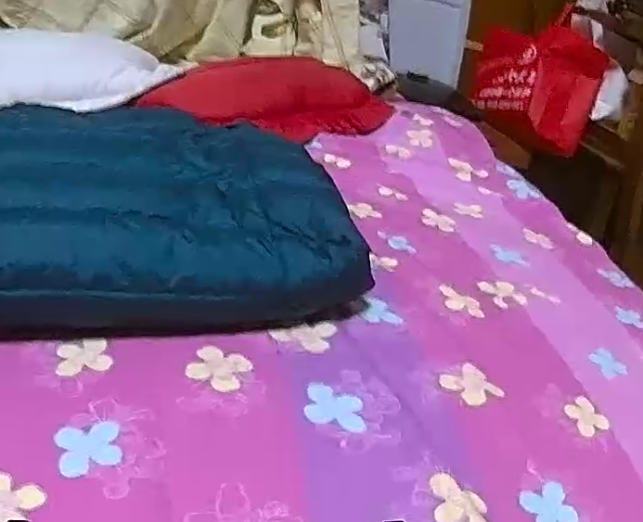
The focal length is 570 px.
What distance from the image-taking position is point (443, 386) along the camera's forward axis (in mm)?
368

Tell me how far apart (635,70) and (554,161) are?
1.046 feet

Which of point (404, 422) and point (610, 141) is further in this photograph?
point (610, 141)

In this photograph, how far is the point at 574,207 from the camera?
4.151 ft

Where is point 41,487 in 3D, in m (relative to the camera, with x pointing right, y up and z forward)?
(-0.135, -0.108, 0.237)

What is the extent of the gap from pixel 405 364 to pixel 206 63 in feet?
1.988

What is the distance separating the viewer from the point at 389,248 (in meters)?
0.531

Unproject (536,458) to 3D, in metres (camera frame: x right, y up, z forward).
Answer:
(0.139, -0.113, 0.324)

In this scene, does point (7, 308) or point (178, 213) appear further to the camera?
point (178, 213)

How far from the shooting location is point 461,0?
1.348 m

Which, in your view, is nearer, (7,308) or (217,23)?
(7,308)

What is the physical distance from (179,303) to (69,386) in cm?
8.5

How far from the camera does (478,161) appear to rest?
81.1cm

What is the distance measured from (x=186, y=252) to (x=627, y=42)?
1256 mm

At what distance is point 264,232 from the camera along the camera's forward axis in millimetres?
382

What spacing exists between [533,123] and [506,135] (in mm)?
106

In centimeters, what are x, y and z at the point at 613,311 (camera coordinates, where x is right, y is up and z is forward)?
(29.9, -3.4, 52.6)

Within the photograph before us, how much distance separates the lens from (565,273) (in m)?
0.574

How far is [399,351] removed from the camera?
0.392m

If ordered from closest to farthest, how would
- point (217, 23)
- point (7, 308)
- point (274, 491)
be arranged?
point (274, 491) < point (7, 308) < point (217, 23)

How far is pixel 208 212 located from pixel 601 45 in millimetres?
1197

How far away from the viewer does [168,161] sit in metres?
0.418

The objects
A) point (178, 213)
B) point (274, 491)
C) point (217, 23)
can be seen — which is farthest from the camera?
point (217, 23)
